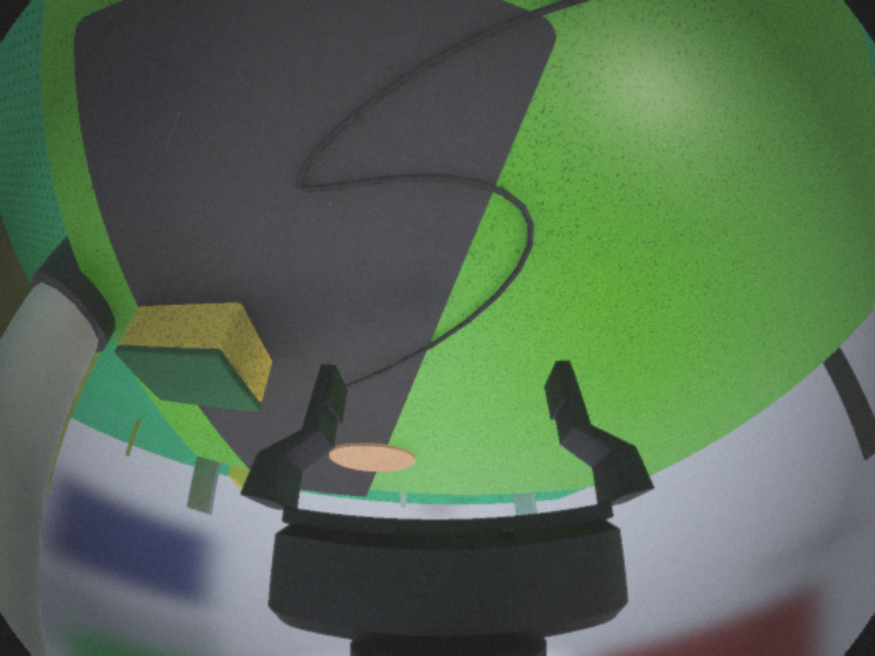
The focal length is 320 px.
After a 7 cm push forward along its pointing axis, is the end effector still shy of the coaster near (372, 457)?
no

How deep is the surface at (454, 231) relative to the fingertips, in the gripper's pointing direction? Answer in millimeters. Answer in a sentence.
Moving straight along its axis, the tool tip reaches the level of the surface at (454, 231) after 53 mm.

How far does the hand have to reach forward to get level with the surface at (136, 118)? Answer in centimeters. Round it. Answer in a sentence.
Ignoring sideways offset, the surface at (136, 118) is ahead of the fingertips along the approach axis by 5 cm.

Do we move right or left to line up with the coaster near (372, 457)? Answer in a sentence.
To reach the coaster near (372, 457), the hand has to go left.

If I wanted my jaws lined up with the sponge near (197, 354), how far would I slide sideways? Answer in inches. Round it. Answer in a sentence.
Laterally, the sponge near (197, 354) lies away from the gripper tips by 5 in left.

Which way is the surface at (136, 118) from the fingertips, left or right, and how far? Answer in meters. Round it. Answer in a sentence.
For the fingers to line up with the surface at (136, 118), the hand should shift 0.13 m left.

